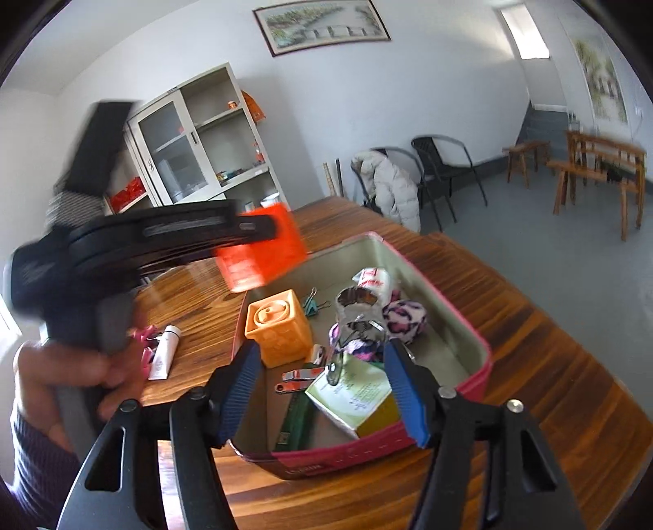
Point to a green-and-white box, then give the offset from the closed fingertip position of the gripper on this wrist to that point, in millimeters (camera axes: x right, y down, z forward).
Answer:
(353,393), offset (19, 37, 18)

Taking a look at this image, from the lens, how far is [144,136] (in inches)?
47.52

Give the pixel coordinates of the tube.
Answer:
(165, 350)

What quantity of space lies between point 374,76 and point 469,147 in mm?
1356

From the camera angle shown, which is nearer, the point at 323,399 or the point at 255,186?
the point at 323,399

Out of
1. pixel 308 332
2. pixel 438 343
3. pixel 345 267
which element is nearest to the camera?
pixel 438 343

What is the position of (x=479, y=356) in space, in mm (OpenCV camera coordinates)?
(104, 52, 136)

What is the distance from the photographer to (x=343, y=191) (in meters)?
2.105

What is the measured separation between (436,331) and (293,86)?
7.128 feet

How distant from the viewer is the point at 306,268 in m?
0.336

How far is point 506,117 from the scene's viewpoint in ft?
6.994

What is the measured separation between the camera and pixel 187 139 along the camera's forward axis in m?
1.318

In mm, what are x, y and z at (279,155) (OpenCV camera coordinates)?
(-338, -998, 1854)

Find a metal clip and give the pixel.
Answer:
(357, 314)

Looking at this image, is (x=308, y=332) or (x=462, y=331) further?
(x=308, y=332)

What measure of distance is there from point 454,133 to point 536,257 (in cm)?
170.3

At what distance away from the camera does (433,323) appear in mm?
217

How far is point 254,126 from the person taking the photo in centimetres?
138.7

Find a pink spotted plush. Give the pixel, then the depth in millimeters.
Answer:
(404,316), 200 millimeters

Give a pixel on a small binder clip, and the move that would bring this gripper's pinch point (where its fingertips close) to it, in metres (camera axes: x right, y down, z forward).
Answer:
[312, 305], offset (-0.012, -0.002, 0.187)

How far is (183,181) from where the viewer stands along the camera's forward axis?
1.461 metres

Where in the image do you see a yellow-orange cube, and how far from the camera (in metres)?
(279, 326), 0.231 metres

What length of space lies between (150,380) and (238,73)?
7.191ft
